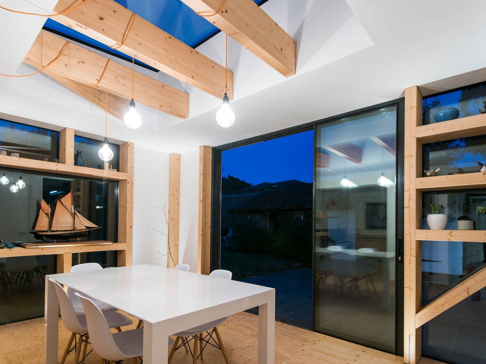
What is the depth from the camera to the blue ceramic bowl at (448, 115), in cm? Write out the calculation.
Edges: (434, 117), (459, 111)
Real size parallel to the image plane ~ 23.2 cm
Size in the image = sqrt((459 - 434)**2 + (117 - 111)**2) = 26 px
Focal length ~ 320 px
Distance from the camera = focal length * real size / size in the image = 320 * 23.2 / 26 = 285.5 cm
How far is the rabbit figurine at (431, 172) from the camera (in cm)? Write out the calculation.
Edges: (423, 171), (440, 169)
Real size parallel to the image plane ~ 15.1 cm
Size in the image = sqrt((440 - 423)**2 + (171 - 169)**2) = 17 px
Distance from the camera = focal length * real size / size in the image = 320 * 15.1 / 17 = 284.2 cm
